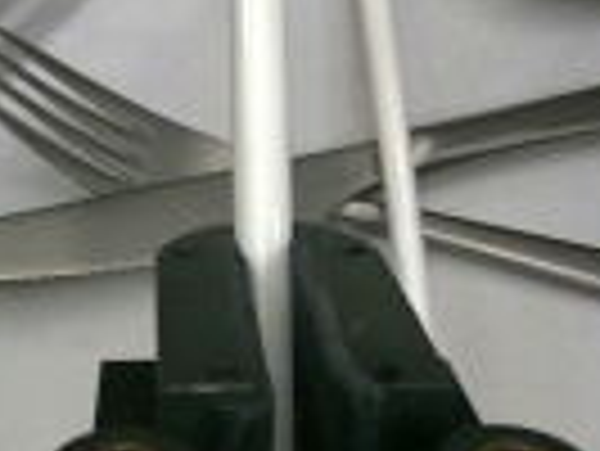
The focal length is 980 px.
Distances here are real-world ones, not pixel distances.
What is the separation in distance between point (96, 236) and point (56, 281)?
0.044 ft

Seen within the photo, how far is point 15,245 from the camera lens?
182 mm

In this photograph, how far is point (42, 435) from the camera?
0.179 meters

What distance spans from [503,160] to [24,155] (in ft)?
0.351

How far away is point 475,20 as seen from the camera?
0.245 m

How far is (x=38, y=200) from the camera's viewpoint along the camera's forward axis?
19.7cm

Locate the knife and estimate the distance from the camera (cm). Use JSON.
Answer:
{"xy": [128, 227], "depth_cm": 19.0}

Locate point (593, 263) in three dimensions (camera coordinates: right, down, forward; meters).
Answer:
(0.062, 0.008, 0.220)

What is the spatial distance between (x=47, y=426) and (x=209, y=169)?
0.207 feet

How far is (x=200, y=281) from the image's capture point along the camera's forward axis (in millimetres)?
84

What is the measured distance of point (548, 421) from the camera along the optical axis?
0.205m

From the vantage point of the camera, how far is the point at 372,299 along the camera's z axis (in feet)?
0.283

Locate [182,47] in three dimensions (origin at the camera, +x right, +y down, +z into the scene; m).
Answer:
(-0.027, -0.040, 0.222)

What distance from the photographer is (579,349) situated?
0.703 feet
